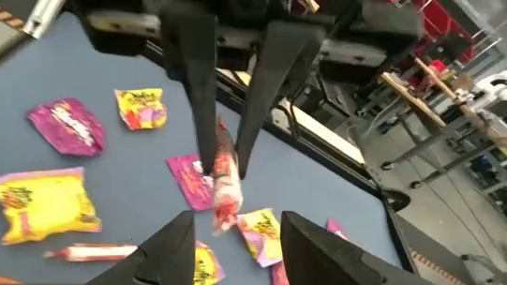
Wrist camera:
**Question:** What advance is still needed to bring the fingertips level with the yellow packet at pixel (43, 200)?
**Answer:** ~5.3 in

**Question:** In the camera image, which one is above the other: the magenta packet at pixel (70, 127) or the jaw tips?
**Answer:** the magenta packet at pixel (70, 127)

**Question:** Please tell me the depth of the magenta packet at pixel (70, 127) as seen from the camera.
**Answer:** ~13.1 in

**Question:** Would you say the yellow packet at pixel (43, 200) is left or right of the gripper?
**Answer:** left

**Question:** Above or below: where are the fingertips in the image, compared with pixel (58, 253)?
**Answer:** above

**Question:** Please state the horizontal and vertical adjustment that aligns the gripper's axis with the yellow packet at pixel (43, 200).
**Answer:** left by 6.0 in and down by 2.3 in

